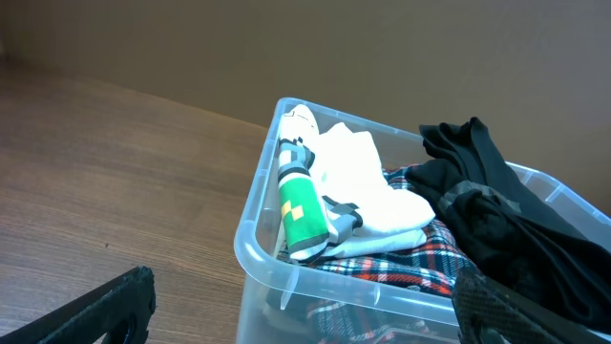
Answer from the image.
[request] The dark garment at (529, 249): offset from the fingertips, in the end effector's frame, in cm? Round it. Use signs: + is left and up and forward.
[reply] -17, -8, 11
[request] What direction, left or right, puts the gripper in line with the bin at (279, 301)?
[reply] left
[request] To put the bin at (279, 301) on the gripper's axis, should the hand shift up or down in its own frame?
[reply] down
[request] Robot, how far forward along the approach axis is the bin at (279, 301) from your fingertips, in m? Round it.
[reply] 0.06
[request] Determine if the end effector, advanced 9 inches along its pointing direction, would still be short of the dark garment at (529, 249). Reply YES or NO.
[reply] NO
